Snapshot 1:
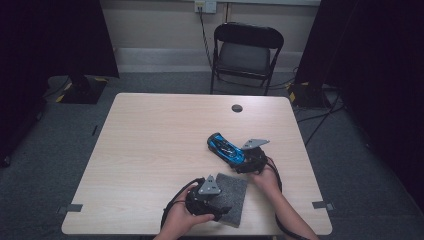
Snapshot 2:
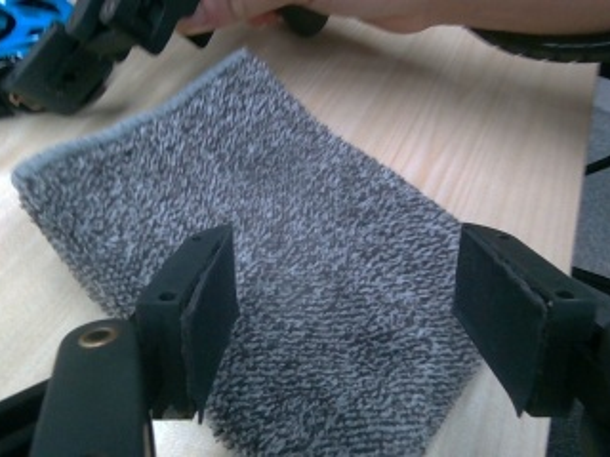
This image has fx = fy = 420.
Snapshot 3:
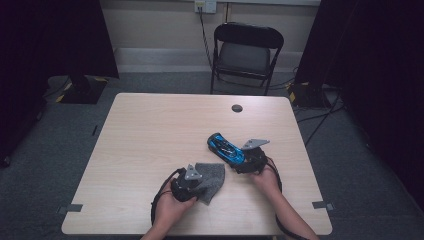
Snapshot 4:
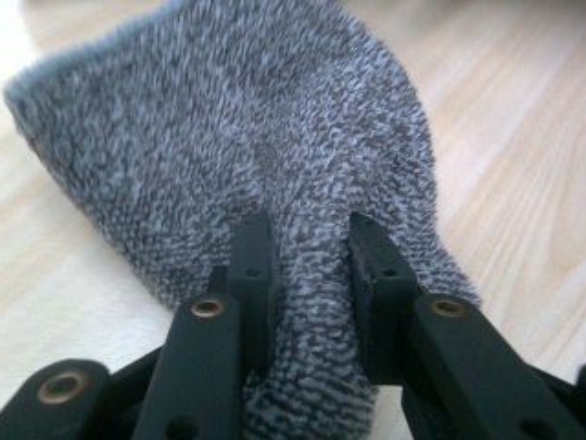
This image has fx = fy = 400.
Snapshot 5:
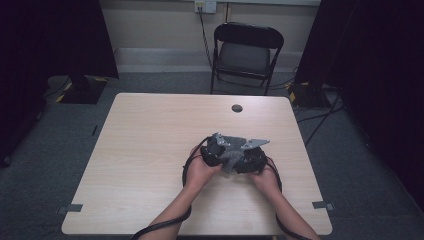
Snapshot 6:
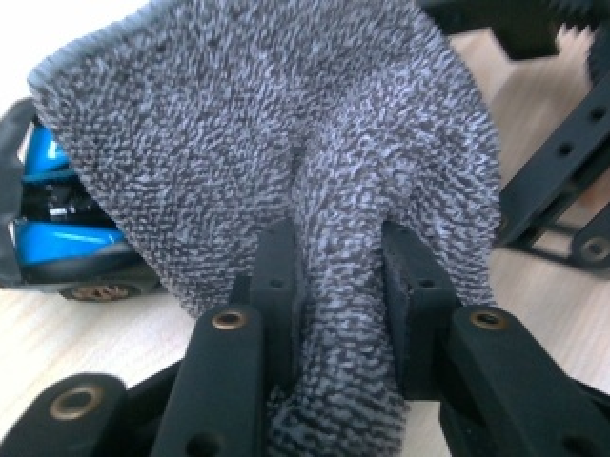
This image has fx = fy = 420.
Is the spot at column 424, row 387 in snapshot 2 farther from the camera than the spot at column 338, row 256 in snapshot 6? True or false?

true

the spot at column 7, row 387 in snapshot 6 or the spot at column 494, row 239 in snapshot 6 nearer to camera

spot at column 494, row 239 in snapshot 6

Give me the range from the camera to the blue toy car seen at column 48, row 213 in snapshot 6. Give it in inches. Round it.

5

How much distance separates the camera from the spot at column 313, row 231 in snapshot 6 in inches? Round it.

4

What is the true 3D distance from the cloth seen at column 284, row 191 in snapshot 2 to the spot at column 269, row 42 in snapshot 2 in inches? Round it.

4

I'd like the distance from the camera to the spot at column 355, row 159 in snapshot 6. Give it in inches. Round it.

4

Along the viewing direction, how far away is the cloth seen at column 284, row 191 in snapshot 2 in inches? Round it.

7

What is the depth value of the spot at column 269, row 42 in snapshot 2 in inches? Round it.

9

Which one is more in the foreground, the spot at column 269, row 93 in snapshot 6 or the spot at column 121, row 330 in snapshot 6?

spot at column 269, row 93 in snapshot 6

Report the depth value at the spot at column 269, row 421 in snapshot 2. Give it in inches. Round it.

4

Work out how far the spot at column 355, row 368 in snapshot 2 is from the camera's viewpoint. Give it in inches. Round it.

5

